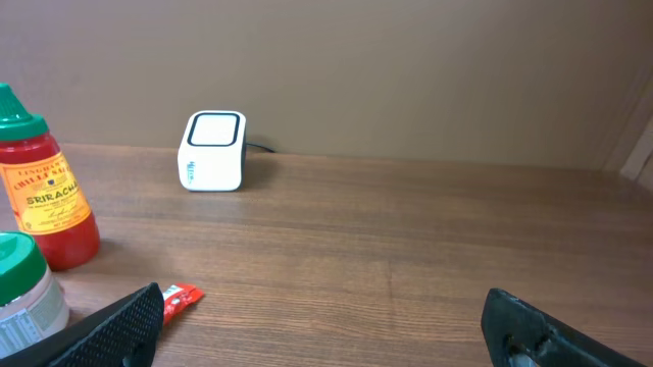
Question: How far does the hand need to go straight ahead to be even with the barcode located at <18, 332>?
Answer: Around 9.7 cm

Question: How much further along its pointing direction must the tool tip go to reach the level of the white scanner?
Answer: Around 38.1 cm

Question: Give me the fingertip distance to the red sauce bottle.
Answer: Around 33.3 cm

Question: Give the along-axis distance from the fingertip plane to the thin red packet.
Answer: Around 16.1 cm

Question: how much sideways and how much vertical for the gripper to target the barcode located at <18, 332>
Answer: Left: 22.0 cm, down: 12.6 cm

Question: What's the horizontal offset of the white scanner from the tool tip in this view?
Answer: Left: 16.3 cm

